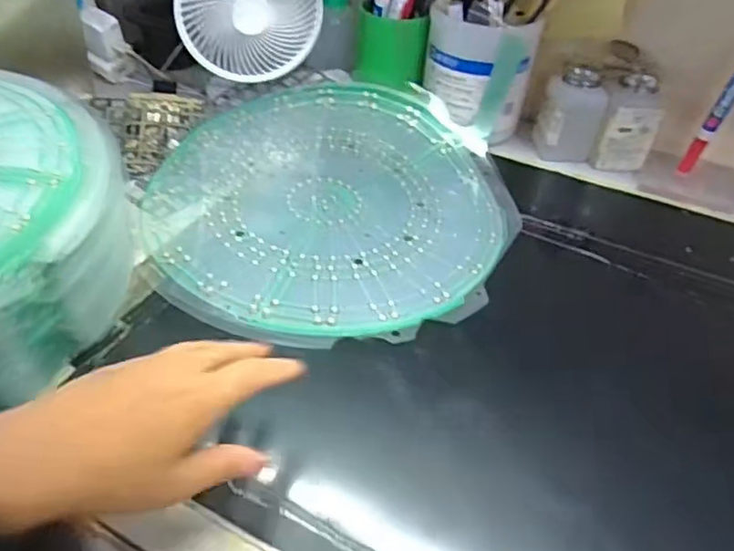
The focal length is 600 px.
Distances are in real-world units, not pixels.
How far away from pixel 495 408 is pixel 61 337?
0.30 m

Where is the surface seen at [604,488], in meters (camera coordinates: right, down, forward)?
(0.145, 0.131, 0.379)

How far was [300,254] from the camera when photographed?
52.3 centimetres

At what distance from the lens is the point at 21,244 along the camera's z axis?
35.7 cm

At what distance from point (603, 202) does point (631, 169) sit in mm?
49

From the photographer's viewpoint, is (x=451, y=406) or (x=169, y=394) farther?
(x=451, y=406)

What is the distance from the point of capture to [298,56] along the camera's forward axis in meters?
0.65

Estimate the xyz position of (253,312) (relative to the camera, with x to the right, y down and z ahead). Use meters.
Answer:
(-0.089, 0.029, 0.465)

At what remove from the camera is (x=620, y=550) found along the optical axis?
358mm

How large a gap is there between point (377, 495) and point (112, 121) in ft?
1.55

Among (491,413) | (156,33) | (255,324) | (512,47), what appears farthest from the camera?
(156,33)

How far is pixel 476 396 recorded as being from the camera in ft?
1.38

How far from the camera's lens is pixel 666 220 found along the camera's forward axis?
24.63 inches

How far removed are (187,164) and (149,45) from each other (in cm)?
24.8

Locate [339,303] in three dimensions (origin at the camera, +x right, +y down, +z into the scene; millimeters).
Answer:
(-22, 22, 483)

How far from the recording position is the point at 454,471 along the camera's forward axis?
38.4 cm

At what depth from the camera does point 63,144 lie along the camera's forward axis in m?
0.43

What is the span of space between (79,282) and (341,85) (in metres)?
0.40

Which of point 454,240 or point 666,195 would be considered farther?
point 666,195

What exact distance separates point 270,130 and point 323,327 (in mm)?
284

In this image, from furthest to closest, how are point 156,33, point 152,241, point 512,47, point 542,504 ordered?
point 156,33
point 512,47
point 152,241
point 542,504

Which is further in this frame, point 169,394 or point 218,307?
point 218,307

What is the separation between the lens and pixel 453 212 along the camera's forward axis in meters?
0.59
